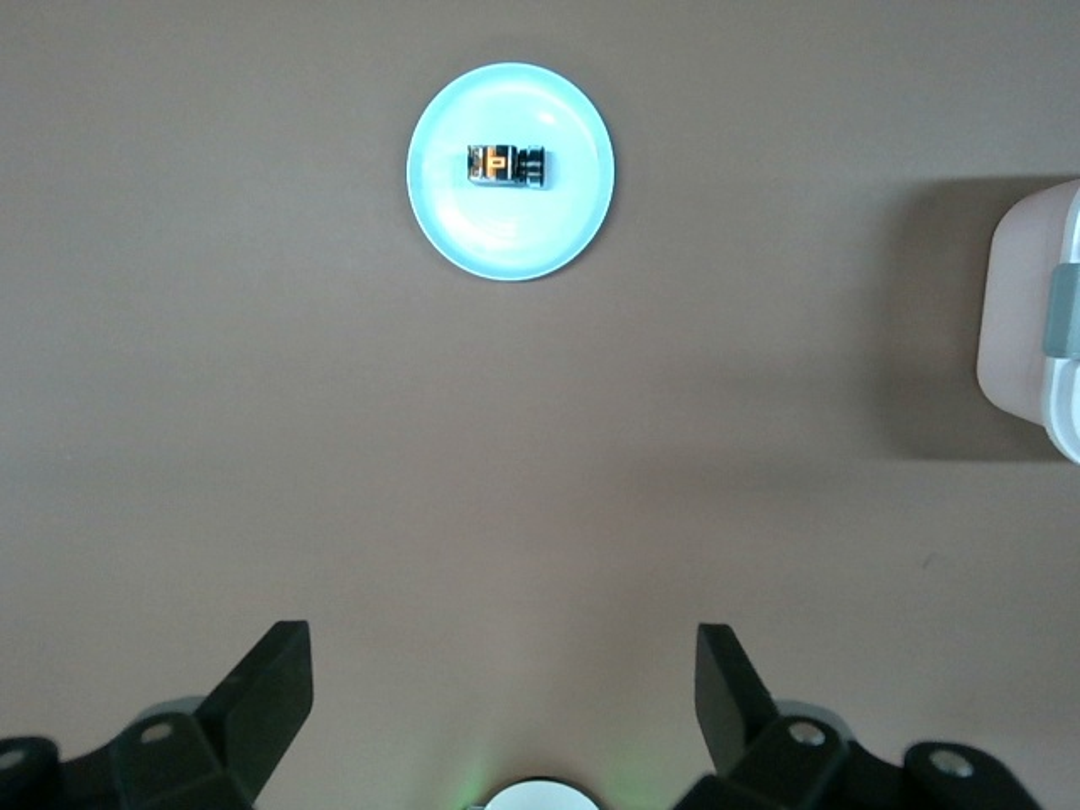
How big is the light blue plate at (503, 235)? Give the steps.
Actual size ≈ 18.6 cm
Edge pixels: (510, 63), (510, 279)
Size in the image = 279 - 63 = 216 px
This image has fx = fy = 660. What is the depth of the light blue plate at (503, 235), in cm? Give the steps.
Distance from the camera = focal length × actual size / size in the image = 660 × 18.6 / 216 = 56.8 cm
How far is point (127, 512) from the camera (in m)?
0.684
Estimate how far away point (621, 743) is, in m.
0.702
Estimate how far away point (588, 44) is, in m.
0.573
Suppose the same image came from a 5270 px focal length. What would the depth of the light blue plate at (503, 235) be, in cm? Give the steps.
Distance from the camera = focal length × actual size / size in the image = 5270 × 18.6 / 216 = 453.8 cm
